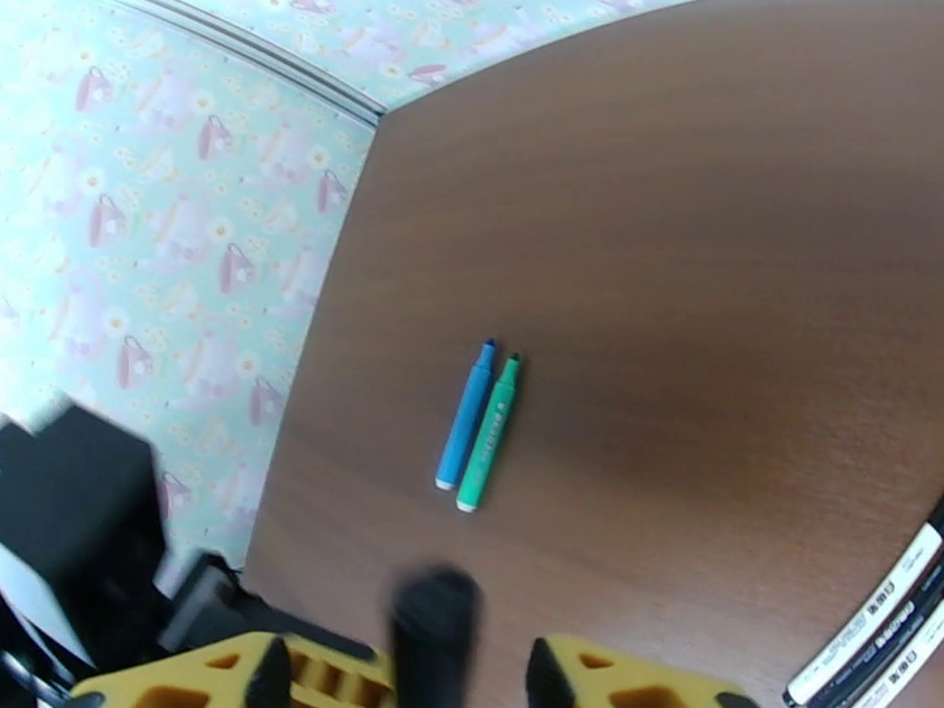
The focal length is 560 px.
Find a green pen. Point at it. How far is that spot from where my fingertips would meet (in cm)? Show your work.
Where the fingertips would meet: at (434, 650), depth: about 9.0 cm
Green pen: at (489, 433), depth: about 40.1 cm
Ahead = object depth - fingertip depth = 40.1 - 9.0 = 31.1 cm
Right of the fingertips: about 4.7 cm
Down from the fingertips: about -0.8 cm
Straight-line distance = sqrt(ahead^2 + right^2 + down^2) = sqrt(31.1^2 + 4.7^2 + (-0.8)^2) = 31.5 cm
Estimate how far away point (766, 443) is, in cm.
25.2
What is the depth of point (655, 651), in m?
0.264
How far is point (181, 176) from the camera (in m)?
0.641
